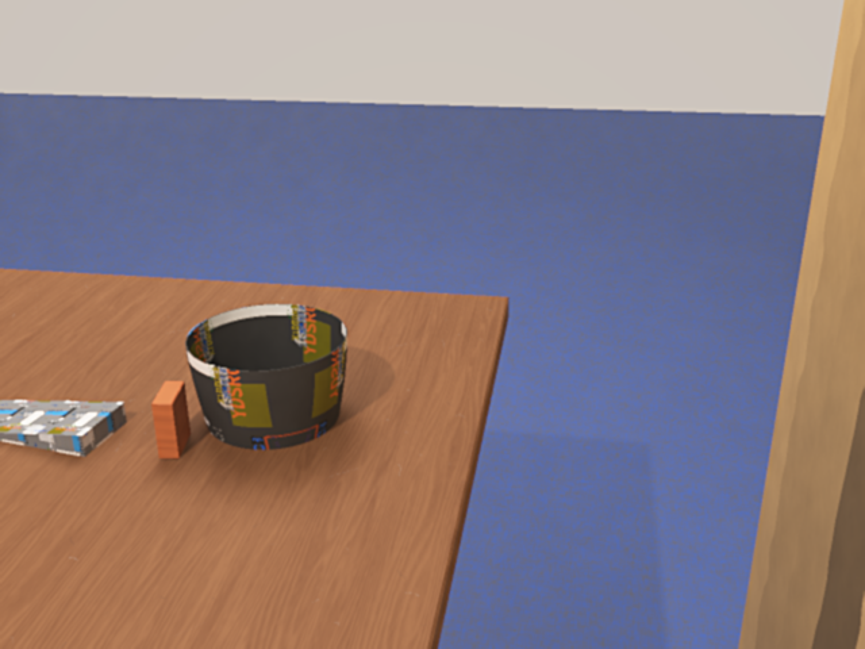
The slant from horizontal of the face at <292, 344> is 82°.
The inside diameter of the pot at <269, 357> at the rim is 13.8 centimetres.
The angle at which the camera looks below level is 24°.
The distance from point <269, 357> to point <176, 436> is 14.7 centimetres.
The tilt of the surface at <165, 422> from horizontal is 90°.
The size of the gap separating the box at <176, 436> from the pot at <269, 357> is 0.8 centimetres.
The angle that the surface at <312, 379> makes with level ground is 85°.
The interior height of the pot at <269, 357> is 7.7 centimetres.
